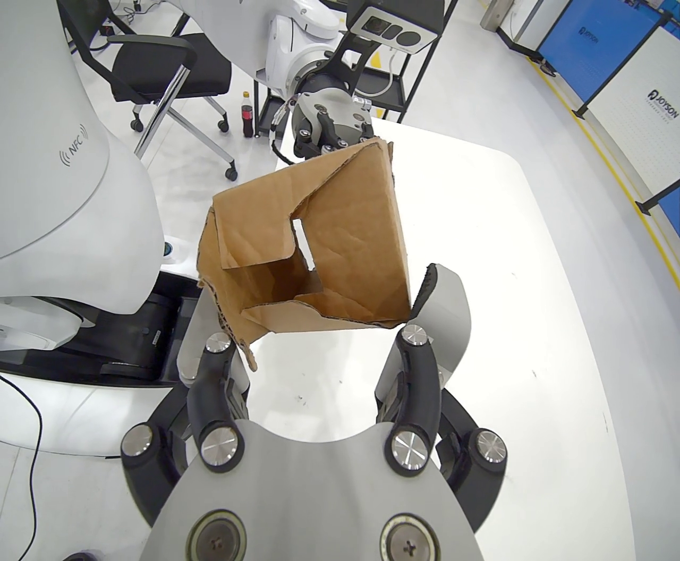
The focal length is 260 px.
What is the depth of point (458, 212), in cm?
50.1
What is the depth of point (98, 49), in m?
1.776
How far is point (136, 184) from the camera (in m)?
0.300
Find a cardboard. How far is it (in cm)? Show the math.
Position in the image: (353, 273)
Opposite edges: (282, 169), (331, 329)
Size in pixels = sqrt((331 - 282)^2 + (329 - 169)^2) = 167 px
Physical size: about 7.7 cm
Depth = focal length * physical size / size in pixels = 260 * 7.7 / 167 = 12.0 cm
